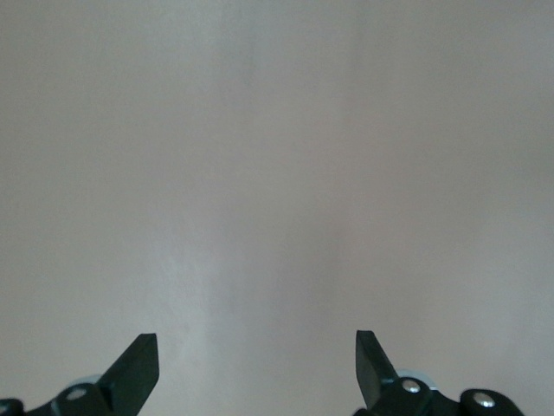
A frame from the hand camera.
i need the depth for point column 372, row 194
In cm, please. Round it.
37
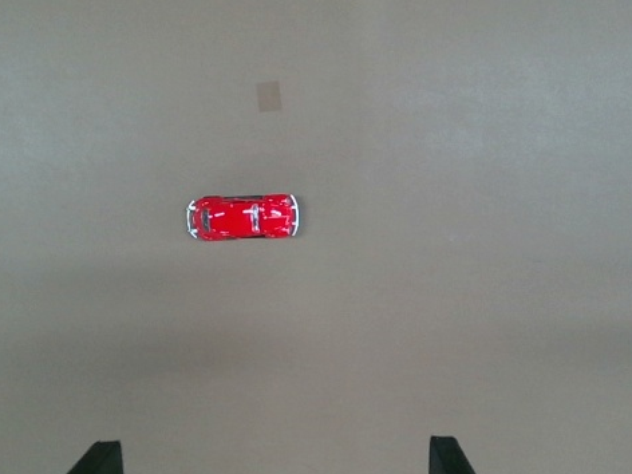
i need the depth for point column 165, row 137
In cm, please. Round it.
55
